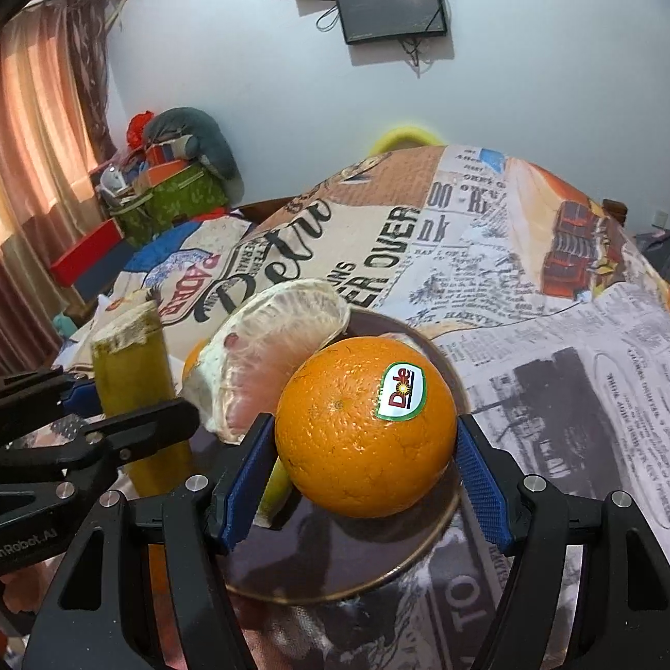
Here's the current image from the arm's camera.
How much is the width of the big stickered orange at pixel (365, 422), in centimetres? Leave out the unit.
5.9
